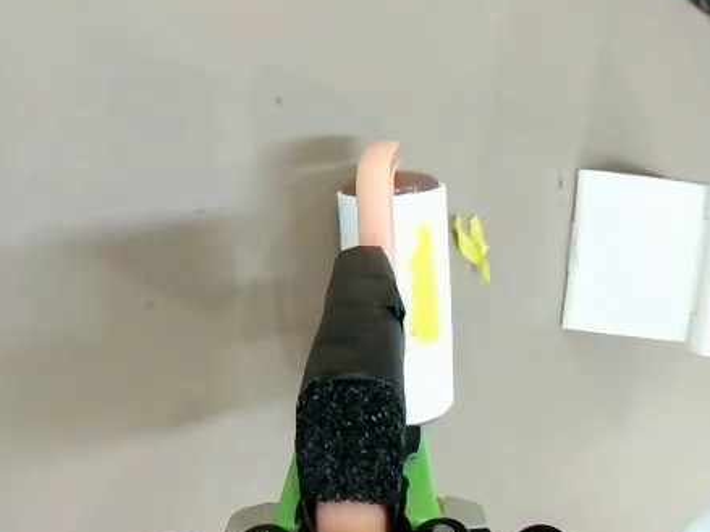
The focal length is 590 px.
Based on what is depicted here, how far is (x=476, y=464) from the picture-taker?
0.343m

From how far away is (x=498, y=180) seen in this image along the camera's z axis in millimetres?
311

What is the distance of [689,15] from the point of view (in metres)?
0.426

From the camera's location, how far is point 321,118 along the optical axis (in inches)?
9.69

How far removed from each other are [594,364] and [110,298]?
334mm

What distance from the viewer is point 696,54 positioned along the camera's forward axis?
437mm

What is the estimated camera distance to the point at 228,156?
0.226 metres

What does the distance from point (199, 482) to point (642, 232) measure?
0.954 feet

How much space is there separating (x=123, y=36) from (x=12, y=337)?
119 millimetres

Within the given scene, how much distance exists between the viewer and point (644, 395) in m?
0.461

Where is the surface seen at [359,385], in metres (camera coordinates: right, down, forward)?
(0.001, 0.022, 0.105)

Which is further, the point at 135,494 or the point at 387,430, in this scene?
the point at 135,494

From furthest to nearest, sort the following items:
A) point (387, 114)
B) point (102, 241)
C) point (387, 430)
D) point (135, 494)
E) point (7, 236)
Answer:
1. point (387, 114)
2. point (135, 494)
3. point (102, 241)
4. point (7, 236)
5. point (387, 430)

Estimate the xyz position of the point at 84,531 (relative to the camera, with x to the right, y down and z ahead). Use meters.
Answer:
(-0.114, 0.113, 0.214)

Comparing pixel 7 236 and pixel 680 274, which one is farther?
pixel 680 274

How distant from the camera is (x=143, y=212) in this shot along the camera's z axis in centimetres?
21.1

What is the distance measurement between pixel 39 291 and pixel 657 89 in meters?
0.431

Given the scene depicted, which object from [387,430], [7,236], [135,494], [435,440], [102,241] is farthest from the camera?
[435,440]

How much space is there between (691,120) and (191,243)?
431 millimetres

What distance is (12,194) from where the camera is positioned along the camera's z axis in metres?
0.182

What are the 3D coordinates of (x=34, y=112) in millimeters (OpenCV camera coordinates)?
(-112, -56, 182)

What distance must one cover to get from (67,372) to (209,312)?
6.2 centimetres

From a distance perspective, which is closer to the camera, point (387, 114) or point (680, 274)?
point (387, 114)
